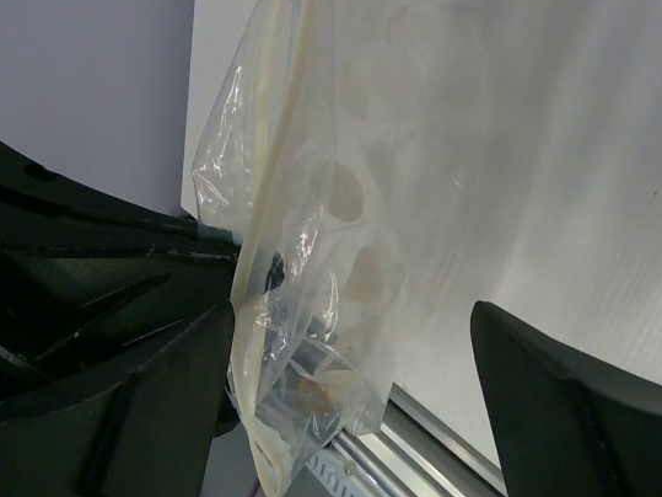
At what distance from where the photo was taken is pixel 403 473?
0.412m

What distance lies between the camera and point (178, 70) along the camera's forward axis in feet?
2.085

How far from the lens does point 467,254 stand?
13.06 inches

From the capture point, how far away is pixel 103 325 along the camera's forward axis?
0.164m

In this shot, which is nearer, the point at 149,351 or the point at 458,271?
the point at 149,351

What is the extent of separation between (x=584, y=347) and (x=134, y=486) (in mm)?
268

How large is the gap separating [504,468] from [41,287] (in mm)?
144

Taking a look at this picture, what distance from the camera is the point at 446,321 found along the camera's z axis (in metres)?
0.355

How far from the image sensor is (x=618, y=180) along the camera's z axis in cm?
25.2

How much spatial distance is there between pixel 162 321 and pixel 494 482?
11.38 inches

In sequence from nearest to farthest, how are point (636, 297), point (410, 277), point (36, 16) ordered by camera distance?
point (636, 297), point (410, 277), point (36, 16)

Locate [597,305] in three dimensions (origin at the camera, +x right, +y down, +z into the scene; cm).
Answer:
(15.4, 3.3, 26.9)

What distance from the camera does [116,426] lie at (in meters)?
0.080

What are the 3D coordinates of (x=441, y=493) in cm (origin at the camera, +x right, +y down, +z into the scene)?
(9.0, 19.8, 38.3)

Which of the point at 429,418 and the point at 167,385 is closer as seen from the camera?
the point at 167,385

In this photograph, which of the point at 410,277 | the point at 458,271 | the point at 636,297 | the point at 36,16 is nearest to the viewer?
the point at 636,297

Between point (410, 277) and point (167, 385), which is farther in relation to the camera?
point (410, 277)

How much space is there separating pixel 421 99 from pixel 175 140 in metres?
0.441

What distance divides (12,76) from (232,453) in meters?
0.512

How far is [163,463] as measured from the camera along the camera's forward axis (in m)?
0.099

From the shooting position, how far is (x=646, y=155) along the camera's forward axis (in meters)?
0.239

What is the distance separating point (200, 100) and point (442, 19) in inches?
13.88

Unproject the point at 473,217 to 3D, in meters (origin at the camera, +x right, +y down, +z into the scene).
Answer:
(0.097, -0.021, 0.324)
